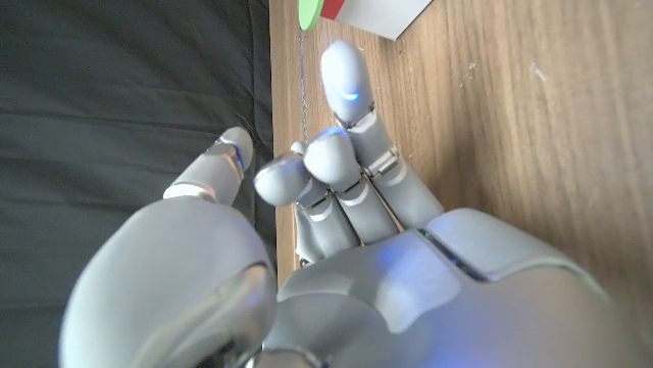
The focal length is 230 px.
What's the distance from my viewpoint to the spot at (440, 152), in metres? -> Estimated at 0.153 m.
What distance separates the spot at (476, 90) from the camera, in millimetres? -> Estimated at 131 mm.
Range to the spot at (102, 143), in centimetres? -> It's roughly 53.0 cm from the lens.
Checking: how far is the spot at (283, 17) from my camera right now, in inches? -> Somewhere near 21.0 in.
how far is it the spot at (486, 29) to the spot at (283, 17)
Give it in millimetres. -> About 531 mm.
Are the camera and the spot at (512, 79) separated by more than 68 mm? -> yes
